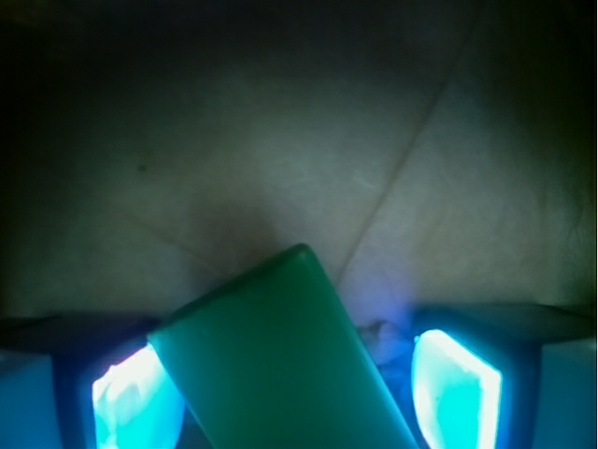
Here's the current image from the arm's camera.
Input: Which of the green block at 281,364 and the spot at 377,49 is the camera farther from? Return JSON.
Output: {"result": "spot at 377,49"}
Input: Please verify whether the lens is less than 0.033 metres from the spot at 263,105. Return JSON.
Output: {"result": false}
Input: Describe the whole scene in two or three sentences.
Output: A green, straight-edged block sits at an angle at the bottom of the view, between two gripper fingers that glow bright cyan. Behind it is a dim, greyish surface with a thin dark line running diagonally across it. The edges and top of the picture fade into darkness.
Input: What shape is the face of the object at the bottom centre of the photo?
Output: rectangular, with straight edges
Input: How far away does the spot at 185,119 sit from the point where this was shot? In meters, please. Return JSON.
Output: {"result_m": 0.069}
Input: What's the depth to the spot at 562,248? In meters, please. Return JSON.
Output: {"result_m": 0.064}
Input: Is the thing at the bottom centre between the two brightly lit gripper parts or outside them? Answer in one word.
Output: Between
